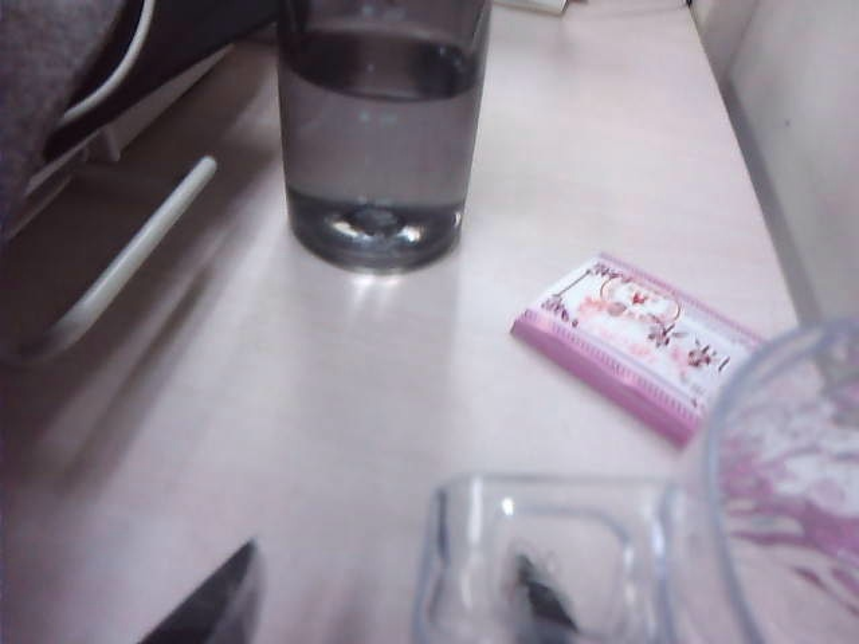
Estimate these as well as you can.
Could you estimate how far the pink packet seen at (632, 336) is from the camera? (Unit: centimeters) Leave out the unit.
21.0

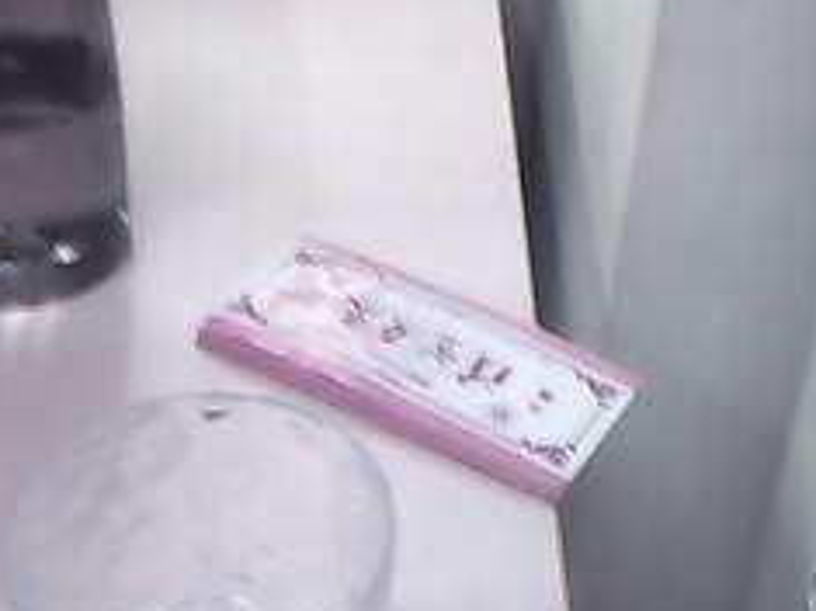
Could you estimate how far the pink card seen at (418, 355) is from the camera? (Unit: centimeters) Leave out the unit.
50.4

